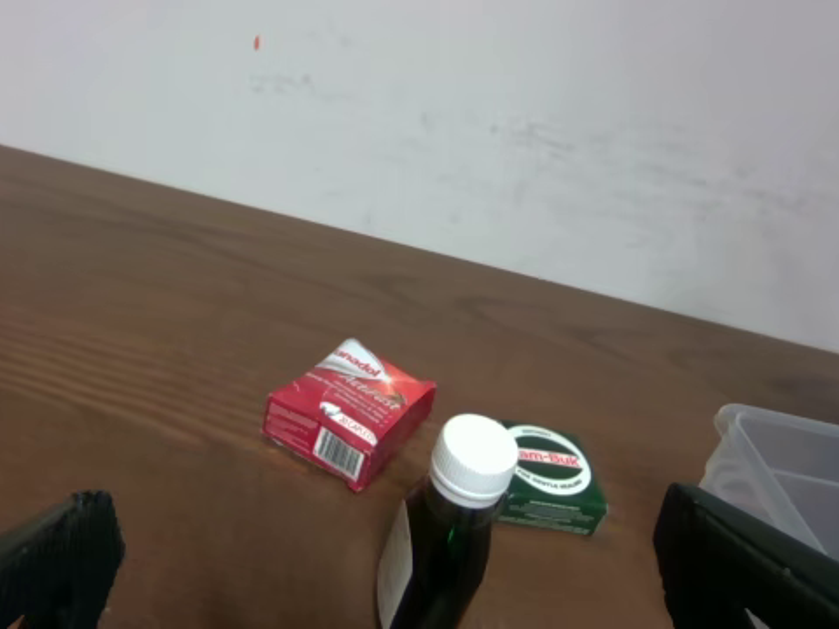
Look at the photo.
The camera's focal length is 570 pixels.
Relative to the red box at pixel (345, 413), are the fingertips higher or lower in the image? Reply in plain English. The fingertips are lower in the image.
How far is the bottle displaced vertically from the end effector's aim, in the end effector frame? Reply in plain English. To line the gripper up with the bottle in its own frame, it must move 0.099 meters down.
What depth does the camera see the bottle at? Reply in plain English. Relative to the camera, the bottle sits at a depth of 0.214 meters.
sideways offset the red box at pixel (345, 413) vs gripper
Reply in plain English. Lining my fingers up with the red box takes a sideways move of 0.017 meters left.
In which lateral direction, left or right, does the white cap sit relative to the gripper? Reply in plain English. The white cap is positioned to the gripper's right.
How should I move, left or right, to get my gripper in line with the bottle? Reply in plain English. For alignment with the bottle, the direction of travel is right.
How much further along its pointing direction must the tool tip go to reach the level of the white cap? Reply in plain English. Along the gripper's pointing direction, the white cap lies ahead of the fingertips by 0.092 meters.
